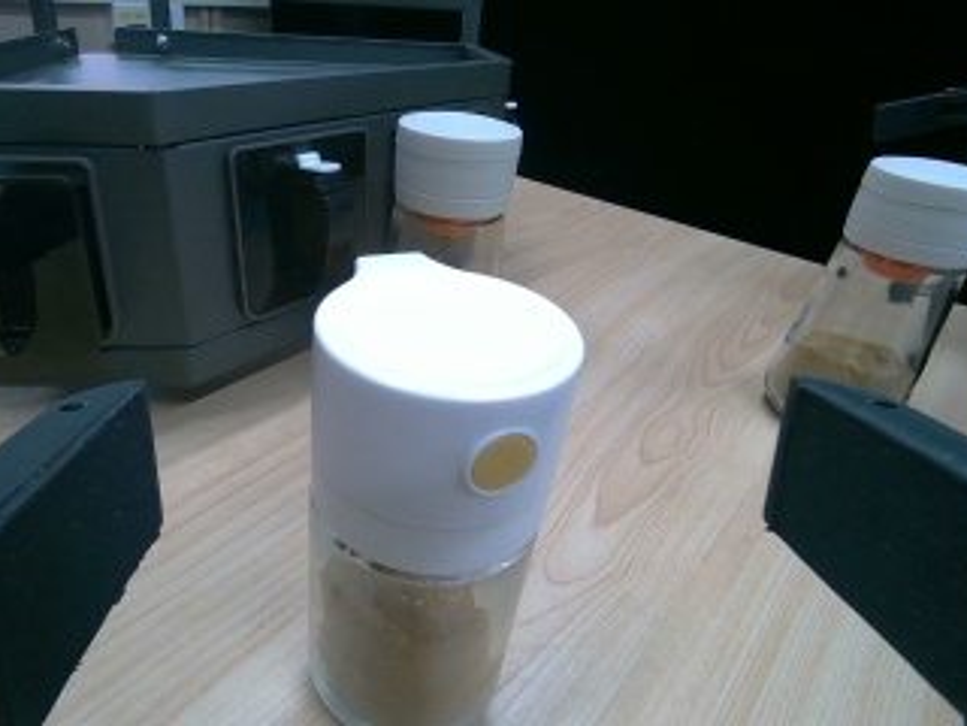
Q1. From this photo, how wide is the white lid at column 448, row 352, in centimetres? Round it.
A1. 6 cm

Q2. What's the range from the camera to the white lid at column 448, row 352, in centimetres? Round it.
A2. 14 cm

